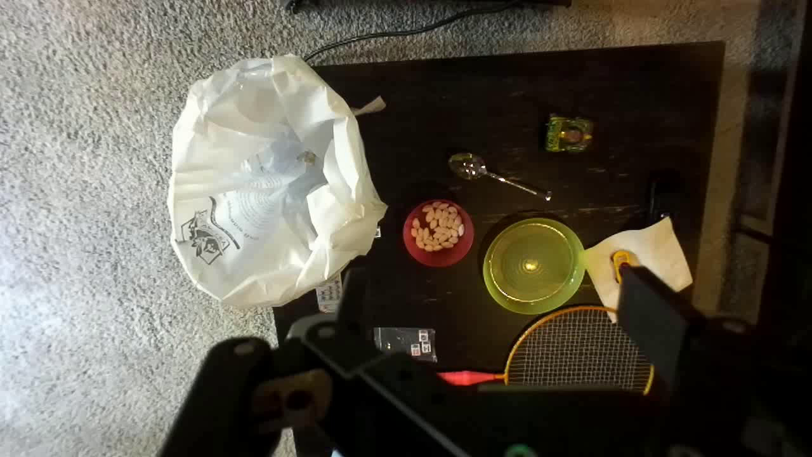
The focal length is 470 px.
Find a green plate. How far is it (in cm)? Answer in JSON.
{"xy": [533, 253], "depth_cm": 84.9}
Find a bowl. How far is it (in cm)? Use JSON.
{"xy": [439, 259], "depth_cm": 85.0}
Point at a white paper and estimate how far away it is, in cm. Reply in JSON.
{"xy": [660, 251], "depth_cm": 84.7}
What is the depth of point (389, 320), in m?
0.895
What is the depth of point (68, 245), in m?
1.370
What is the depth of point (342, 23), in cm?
117.6
